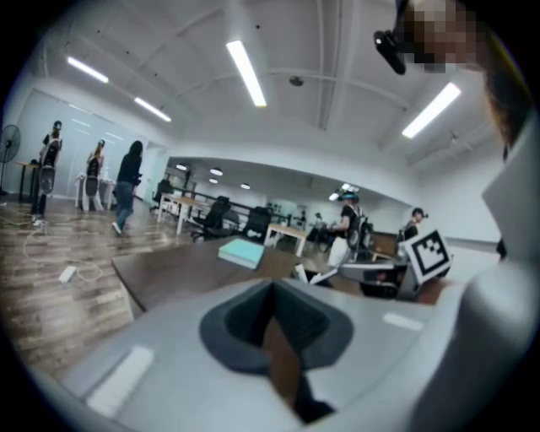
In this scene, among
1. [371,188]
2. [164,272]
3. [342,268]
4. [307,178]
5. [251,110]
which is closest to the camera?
[342,268]

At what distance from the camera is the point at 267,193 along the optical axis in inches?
182.93

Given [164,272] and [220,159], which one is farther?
[220,159]

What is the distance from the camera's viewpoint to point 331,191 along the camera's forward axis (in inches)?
168.54

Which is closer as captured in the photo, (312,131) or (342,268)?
(342,268)

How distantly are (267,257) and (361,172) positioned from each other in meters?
3.079

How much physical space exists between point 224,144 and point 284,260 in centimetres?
374.5

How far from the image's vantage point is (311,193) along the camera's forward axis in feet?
14.455

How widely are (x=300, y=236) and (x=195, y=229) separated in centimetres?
292.0

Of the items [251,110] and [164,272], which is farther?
[251,110]

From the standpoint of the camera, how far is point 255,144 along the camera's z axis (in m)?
3.094

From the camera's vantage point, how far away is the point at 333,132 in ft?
8.815

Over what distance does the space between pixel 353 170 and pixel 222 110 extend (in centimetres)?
411.1

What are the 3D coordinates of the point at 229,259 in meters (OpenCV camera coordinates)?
(-0.179, 0.190, 0.513)

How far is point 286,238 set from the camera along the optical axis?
194.48 inches

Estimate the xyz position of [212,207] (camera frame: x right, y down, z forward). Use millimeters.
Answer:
(-1449, -201, 2975)

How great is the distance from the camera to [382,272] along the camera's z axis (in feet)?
0.498

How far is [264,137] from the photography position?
305.0cm

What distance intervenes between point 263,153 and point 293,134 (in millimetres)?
915

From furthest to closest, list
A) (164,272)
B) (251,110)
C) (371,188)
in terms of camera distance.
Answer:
(251,110) > (371,188) > (164,272)

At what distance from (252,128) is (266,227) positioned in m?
2.747

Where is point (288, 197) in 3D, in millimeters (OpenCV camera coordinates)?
(655, -630, 4534)

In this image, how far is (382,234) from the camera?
130.16 inches
